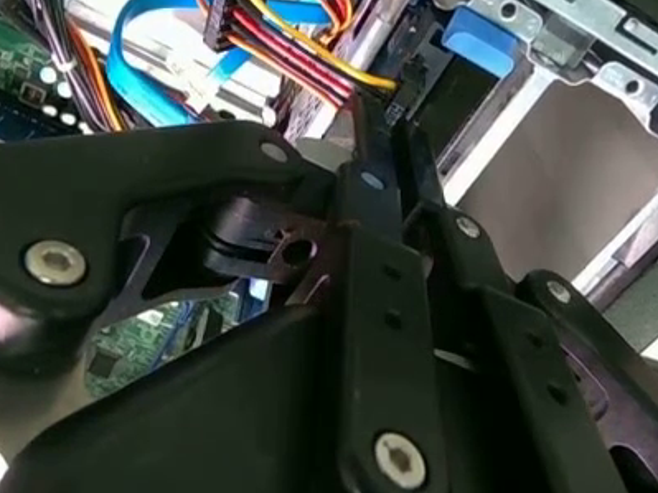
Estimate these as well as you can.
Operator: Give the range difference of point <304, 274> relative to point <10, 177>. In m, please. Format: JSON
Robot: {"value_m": 0.029}
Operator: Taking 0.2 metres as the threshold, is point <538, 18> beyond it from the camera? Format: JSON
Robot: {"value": false}
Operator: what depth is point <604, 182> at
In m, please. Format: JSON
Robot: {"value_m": 0.208}
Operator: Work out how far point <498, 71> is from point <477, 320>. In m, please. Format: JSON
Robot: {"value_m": 0.067}
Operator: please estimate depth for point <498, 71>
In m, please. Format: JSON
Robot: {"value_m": 0.144}
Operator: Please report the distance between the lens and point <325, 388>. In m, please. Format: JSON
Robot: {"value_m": 0.079}
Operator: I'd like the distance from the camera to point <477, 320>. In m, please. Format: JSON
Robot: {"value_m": 0.103}
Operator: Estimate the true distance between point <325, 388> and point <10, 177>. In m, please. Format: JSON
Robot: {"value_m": 0.047}
